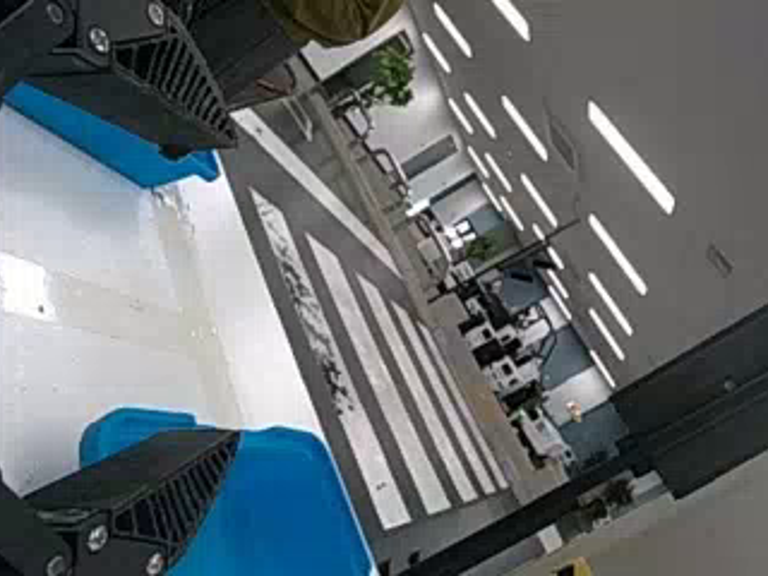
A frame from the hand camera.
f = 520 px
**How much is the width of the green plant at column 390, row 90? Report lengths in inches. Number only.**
23.3

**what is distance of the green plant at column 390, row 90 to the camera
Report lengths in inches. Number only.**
318.1

